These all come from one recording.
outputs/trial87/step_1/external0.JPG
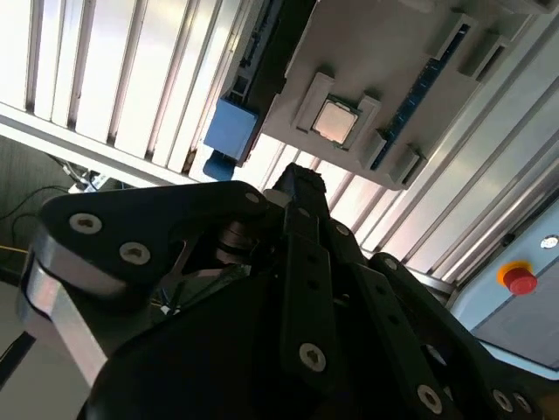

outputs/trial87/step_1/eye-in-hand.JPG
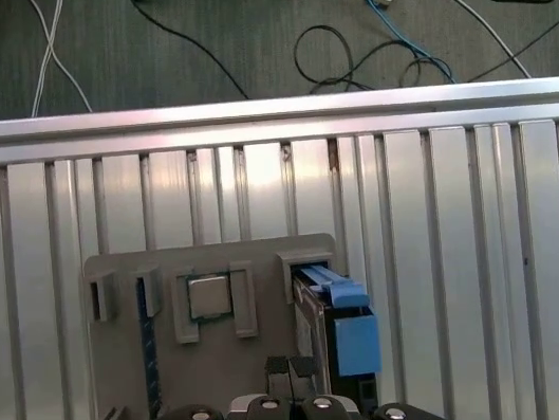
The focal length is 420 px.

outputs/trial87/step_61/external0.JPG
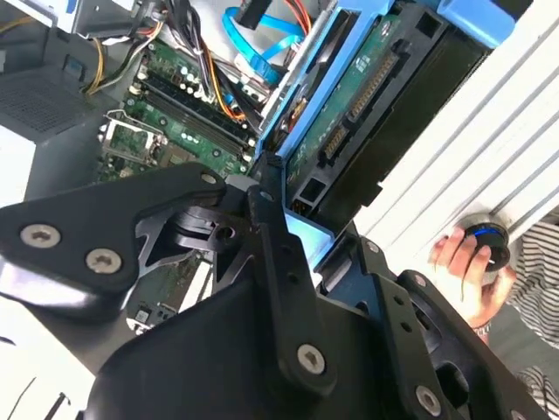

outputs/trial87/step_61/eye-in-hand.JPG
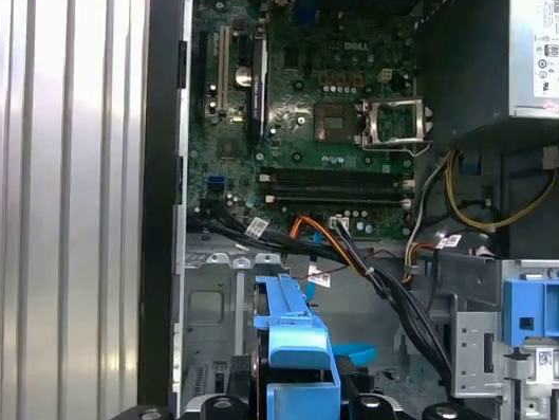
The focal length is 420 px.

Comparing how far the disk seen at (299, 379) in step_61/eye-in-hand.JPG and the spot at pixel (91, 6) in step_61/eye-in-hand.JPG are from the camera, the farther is the spot at pixel (91, 6) in step_61/eye-in-hand.JPG.
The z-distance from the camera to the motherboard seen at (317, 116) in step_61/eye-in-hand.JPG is 43.6 centimeters.
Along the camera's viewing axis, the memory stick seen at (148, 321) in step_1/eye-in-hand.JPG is 32.3 centimeters out.
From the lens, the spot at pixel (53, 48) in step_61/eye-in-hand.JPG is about 42.5 centimeters away.
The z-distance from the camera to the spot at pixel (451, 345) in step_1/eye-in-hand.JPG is 36.1 centimeters.
